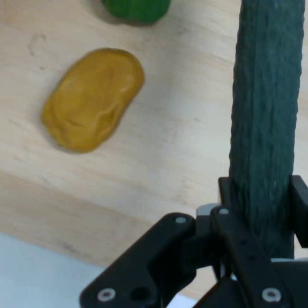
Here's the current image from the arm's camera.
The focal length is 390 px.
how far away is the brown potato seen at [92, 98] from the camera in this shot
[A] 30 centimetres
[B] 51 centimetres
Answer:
[A] 30 centimetres
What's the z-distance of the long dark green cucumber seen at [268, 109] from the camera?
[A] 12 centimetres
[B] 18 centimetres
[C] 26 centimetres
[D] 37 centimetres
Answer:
[B] 18 centimetres
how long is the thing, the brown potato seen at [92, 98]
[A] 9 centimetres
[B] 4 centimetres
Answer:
[A] 9 centimetres
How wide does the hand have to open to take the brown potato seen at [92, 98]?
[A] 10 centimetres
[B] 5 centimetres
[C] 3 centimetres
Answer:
[B] 5 centimetres
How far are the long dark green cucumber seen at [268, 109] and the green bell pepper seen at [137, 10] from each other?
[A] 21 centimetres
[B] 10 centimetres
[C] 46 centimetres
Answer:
[A] 21 centimetres
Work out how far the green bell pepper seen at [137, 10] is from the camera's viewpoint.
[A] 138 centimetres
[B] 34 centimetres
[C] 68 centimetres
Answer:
[B] 34 centimetres
